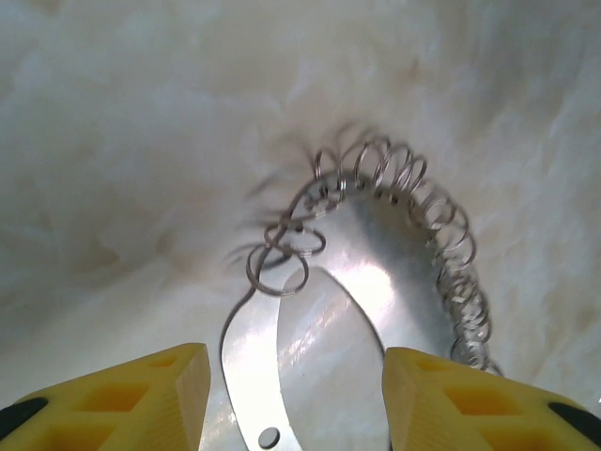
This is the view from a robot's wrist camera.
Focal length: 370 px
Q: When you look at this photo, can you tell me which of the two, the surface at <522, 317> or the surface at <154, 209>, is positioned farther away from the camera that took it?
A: the surface at <522, 317>
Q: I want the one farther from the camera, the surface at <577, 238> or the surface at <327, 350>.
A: the surface at <577, 238>
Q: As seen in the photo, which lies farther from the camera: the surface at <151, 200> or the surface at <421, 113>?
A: the surface at <421, 113>
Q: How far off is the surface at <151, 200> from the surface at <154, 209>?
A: 3 millimeters
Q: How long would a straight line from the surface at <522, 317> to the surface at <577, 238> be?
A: 73 millimeters
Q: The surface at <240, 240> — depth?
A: 137 millimeters
